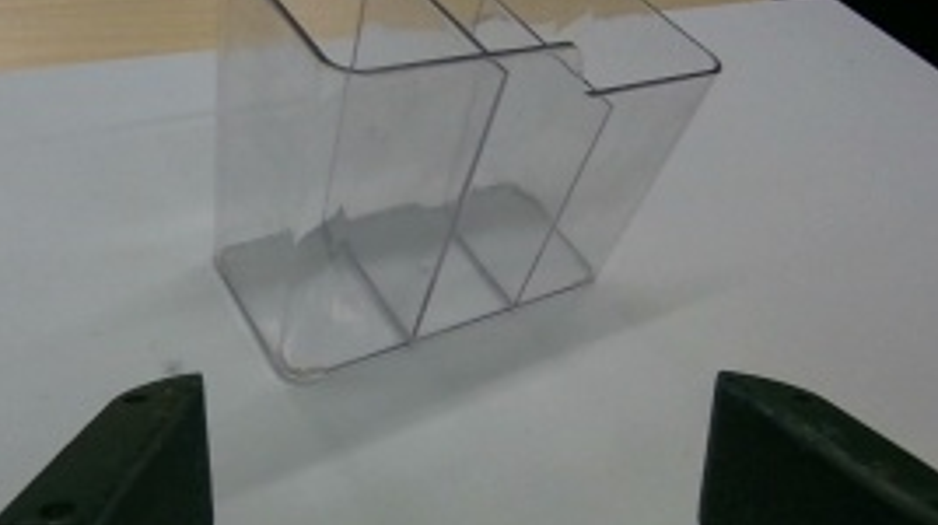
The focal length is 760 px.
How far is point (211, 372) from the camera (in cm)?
22.0
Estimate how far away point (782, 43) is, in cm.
44.4
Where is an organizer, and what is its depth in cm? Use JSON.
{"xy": [456, 106], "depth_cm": 16.3}
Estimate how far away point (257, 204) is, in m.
0.20
